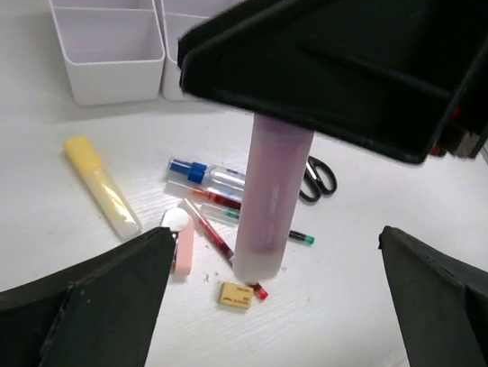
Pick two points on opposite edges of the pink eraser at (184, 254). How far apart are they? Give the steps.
Physical span ≈ 5.0 cm
Edge pixels: (182, 275), (187, 225)
Span in the image = √((187 - 182)² + (275 - 225)²) = 50 px
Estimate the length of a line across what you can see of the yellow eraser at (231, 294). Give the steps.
Physical span ≈ 3.3 cm
Edge pixels: (220, 292), (251, 299)
Span in the image = √((251 - 220)² + (299 - 292)²) = 32 px
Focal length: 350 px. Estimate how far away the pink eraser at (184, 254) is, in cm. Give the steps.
Depth = focal length · physical span / span in the image = 350 · 5.0 / 50 = 35.0 cm
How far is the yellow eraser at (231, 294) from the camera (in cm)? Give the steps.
Depth = focal length · physical span / span in the image = 350 · 3.3 / 32 = 36.1 cm
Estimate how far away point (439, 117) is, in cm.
11.0
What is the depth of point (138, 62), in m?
0.362
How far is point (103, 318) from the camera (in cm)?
9.6
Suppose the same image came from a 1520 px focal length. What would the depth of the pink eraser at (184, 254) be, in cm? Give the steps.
Depth = focal length · physical span / span in the image = 1520 · 5.0 / 50 = 152.0 cm
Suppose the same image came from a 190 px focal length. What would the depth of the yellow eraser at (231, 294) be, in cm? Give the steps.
Depth = focal length · physical span / span in the image = 190 · 3.3 / 32 = 19.6 cm
